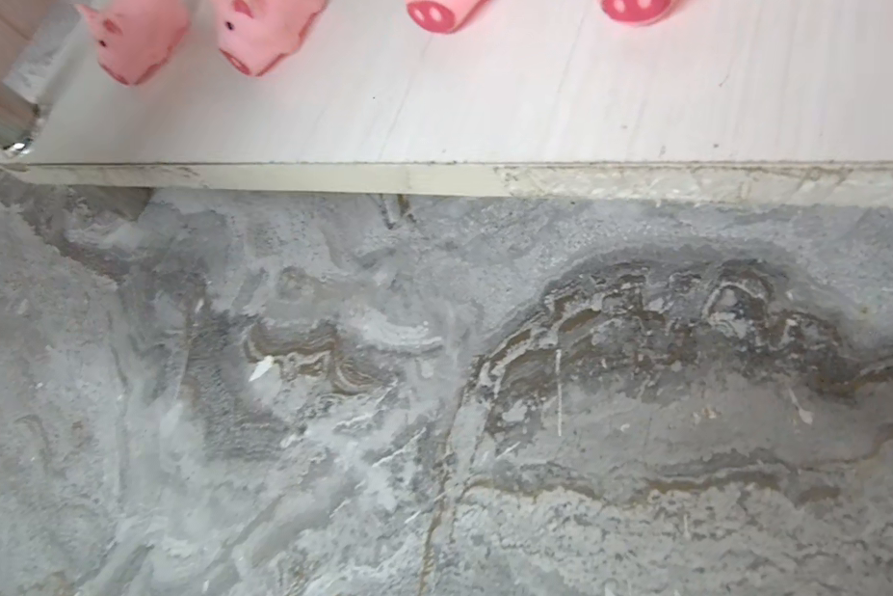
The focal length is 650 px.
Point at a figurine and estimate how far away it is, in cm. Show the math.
Pixel: (138, 30)
Opposite edges: (97, 50), (183, 4)
Span in pixels = sqrt((183 - 97)**2 + (50 - 4)**2) = 98 px
Actual span ~ 4.2 cm
Depth = focal length * actual span / span in pixels = 650 * 4.2 / 98 = 27.9 cm
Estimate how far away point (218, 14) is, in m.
0.241
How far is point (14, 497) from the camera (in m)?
0.315
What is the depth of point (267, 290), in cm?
30.1
